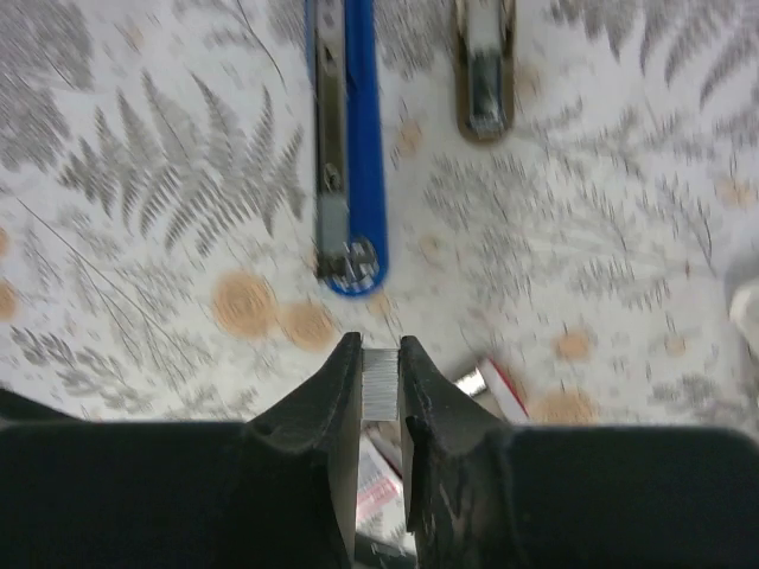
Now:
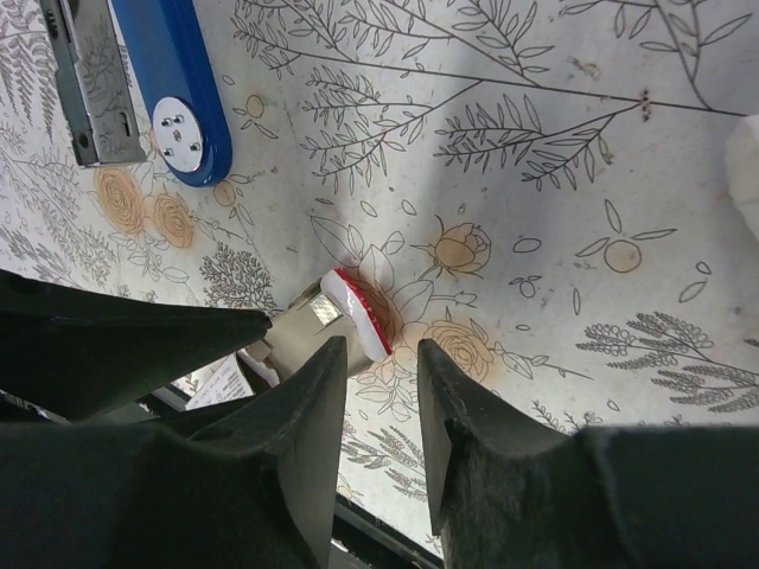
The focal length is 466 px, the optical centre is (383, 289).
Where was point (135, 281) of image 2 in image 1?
[231, 381]
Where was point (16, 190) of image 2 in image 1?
[78, 293]
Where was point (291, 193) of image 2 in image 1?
[446, 307]
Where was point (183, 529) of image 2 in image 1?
on the gripper
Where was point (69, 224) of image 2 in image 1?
[153, 329]
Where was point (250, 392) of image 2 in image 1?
[386, 469]
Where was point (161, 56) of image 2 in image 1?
[362, 207]
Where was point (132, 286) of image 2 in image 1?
[224, 386]
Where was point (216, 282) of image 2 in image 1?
hidden
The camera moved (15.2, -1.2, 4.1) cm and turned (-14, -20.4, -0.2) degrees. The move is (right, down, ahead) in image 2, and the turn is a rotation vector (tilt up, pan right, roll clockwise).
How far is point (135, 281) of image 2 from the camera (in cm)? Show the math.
In image 1: (231, 381)
Lens distortion: small
Without the rotation = (231, 381) rotated by (14, 20.4, 0.2) degrees = (404, 263)
Disparity in x = 404 - 135 = 269 px
Pixels from centre = 404 - 383 = 21 px
Depth = (focal length × move right - pixels from centre × move ahead) / disparity = (466 × 15.2 - 21 × 4.1) / 269 = (7083.2 - 86.1) / 269 = 6997.1 / 269 = 26.0 cm
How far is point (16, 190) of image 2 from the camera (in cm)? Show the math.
In image 1: (78, 293)
Lens distortion: small
Without the rotation = (78, 293) rotated by (14, 20.4, 0.2) degrees = (273, 183)
Disparity in x = 273 - 16 = 257 px
Pixels from centre = 273 - 383 = -110 px
Depth = (focal length × move right - pixels from centre × move ahead) / disparity = (466 × 15.2 - (-110) × 4.1) / 257 = (7083.2 - (-451)) / 257 = 7534.2 / 257 = 29.3 cm
